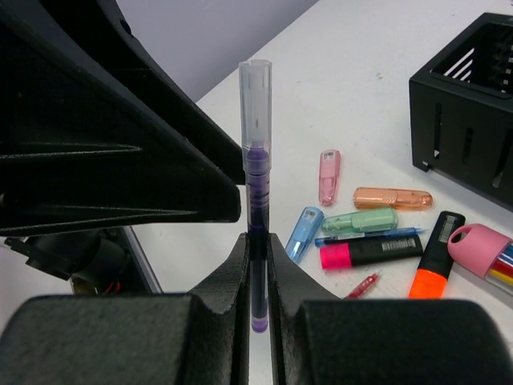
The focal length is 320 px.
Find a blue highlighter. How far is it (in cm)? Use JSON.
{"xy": [310, 220], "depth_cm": 38.4}
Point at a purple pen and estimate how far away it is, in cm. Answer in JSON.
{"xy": [253, 71], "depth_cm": 10.1}
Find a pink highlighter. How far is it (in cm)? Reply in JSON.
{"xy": [330, 158], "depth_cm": 42.6}
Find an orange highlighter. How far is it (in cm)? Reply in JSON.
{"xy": [434, 270], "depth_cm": 29.8}
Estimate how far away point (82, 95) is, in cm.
8.4
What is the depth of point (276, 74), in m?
0.61
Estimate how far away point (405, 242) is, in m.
0.33
